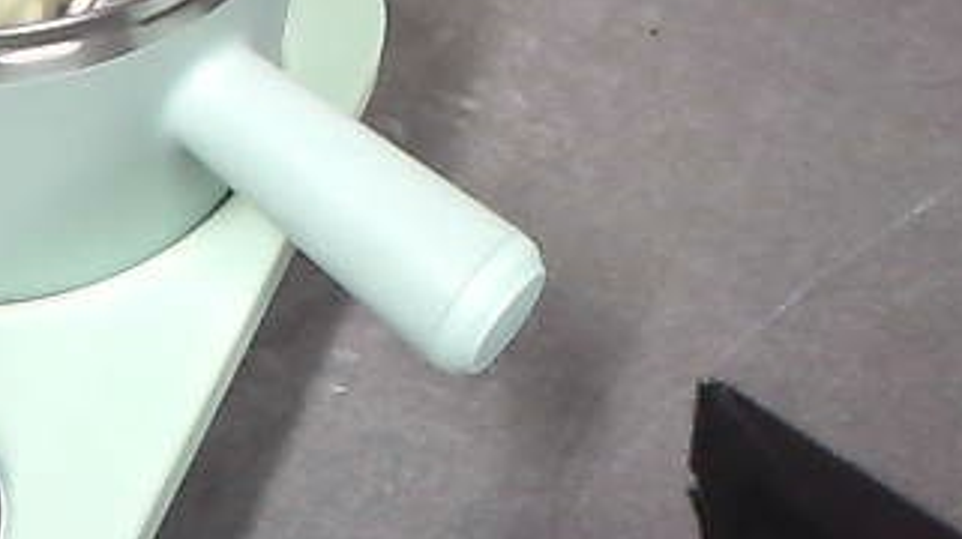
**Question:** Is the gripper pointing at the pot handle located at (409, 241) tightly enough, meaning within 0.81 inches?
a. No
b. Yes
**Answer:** a

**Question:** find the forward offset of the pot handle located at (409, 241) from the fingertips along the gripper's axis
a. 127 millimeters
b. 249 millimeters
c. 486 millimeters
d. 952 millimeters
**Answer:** a

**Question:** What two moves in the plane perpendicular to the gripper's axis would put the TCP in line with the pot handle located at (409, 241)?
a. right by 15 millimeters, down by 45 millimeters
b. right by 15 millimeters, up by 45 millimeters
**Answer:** a

